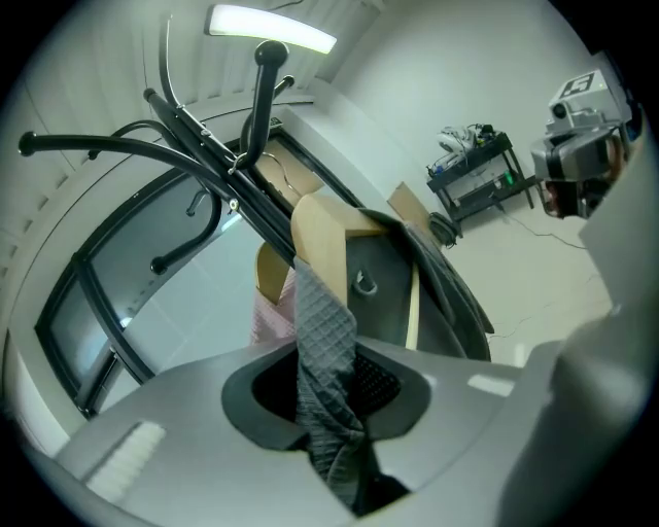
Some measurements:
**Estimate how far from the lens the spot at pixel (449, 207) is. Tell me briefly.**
From the lens, the spot at pixel (449, 207) is about 1.56 metres away.

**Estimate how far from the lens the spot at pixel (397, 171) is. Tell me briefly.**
From the lens, the spot at pixel (397, 171) is about 1.86 metres away.

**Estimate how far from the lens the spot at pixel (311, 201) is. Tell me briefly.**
From the lens, the spot at pixel (311, 201) is about 0.12 metres away.

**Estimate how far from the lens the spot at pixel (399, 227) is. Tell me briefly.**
From the lens, the spot at pixel (399, 227) is about 0.15 metres away.

